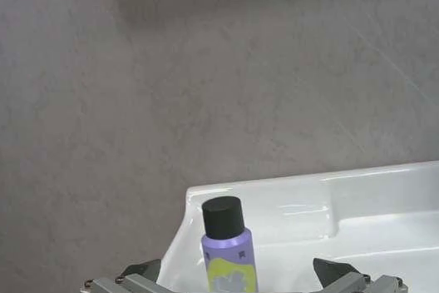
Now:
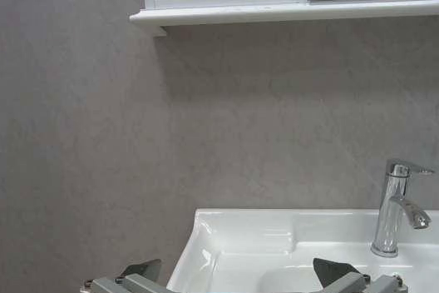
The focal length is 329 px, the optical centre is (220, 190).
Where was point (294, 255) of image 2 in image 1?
[337, 240]
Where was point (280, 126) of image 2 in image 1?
[297, 48]
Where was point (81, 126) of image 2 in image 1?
[13, 88]
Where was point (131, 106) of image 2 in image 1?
[76, 49]
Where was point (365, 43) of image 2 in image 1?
out of view
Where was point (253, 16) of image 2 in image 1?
out of view
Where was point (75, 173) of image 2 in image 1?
[17, 157]
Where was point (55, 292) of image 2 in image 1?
out of view
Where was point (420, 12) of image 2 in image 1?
out of view
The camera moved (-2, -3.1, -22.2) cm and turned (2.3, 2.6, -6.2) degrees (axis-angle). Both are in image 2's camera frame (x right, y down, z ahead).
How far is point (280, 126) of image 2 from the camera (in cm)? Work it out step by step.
Same point in image 1: (297, 48)
Lens distortion: small
With the camera's turn undone = (297, 48) rotated by (-2.3, -2.6, 6.2) degrees = (294, 73)
Disparity in y = 73 - 126 = -53 px
Pixels from centre = 73 - 190 = -117 px
Depth = (focal length × move down - pixels from centre × move ahead) / disparity = (329 × (-3.1) - (-117) × (-22.2)) / (-53) = (-1019.9 - 2597.4) / (-53) = -3617.3 / (-53) = 68.3 cm
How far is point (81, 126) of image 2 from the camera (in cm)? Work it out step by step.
Same point in image 1: (13, 88)
Lens distortion: small
With the camera's turn undone = (13, 88) rotated by (-2.3, -2.6, 6.2) degrees = (6, 77)
Disparity in x = 6 - 81 = -75 px
Pixels from centre = 6 - 220 = -214 px
Depth = (focal length × move right - pixels from centre × move ahead) / disparity = (329 × (-2) - (-214) × (-22.2)) / (-75) = (-658 - 4750.8) / (-75) = -5408.8 / (-75) = 72.1 cm
